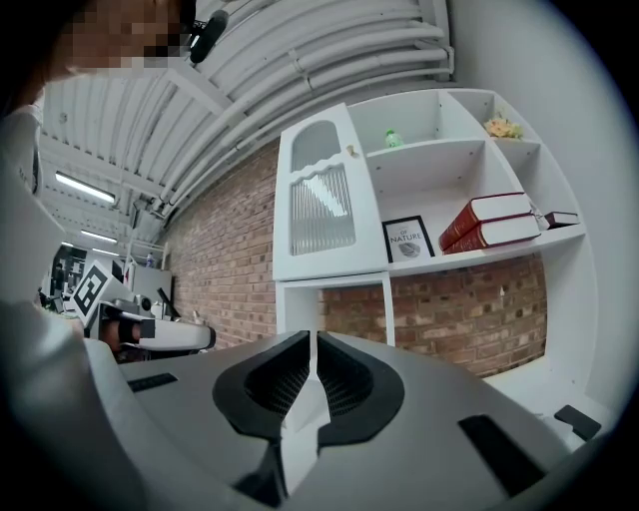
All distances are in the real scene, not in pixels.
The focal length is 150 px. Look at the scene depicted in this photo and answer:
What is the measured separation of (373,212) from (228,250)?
1103mm

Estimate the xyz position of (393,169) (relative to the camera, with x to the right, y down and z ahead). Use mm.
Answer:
(241, -277, 409)

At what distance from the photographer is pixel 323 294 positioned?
26.30 inches

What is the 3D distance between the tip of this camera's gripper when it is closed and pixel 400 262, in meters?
0.27

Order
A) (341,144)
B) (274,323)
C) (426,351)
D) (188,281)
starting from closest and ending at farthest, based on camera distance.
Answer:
1. (341,144)
2. (426,351)
3. (274,323)
4. (188,281)

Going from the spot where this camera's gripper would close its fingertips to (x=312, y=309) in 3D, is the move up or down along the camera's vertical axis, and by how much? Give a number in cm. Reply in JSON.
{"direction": "down", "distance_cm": 15.0}

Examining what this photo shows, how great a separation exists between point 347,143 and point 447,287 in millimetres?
614

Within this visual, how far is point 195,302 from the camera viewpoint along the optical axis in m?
1.20

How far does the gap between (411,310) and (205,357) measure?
24.92 inches

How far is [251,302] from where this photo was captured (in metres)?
0.86

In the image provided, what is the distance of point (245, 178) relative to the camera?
1.18 meters

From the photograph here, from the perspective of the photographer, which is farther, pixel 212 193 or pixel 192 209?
pixel 192 209

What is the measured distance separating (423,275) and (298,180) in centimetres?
57.1

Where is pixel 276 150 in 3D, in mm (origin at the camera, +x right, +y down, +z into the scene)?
(-342, -878, 1072)

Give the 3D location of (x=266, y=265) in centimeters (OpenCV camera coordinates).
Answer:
(-30.1, 5.5, 85.6)

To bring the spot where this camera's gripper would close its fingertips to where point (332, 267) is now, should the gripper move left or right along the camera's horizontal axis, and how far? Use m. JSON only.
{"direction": "right", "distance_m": 0.042}

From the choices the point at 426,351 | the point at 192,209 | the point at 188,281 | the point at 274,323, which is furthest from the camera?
the point at 192,209

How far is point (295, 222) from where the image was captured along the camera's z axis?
424mm

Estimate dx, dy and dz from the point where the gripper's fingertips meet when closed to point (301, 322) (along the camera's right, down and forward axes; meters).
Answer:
(-0.046, 0.161, 0.355)

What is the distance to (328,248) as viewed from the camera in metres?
0.36

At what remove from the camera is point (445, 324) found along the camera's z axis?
0.44 metres

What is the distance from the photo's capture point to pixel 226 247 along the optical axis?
1.08 meters

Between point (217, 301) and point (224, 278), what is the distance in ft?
0.66

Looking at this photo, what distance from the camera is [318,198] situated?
40.6 cm

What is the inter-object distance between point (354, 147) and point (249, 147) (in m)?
1.29

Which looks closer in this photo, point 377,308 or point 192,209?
point 377,308

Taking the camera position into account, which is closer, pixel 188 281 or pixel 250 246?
pixel 250 246
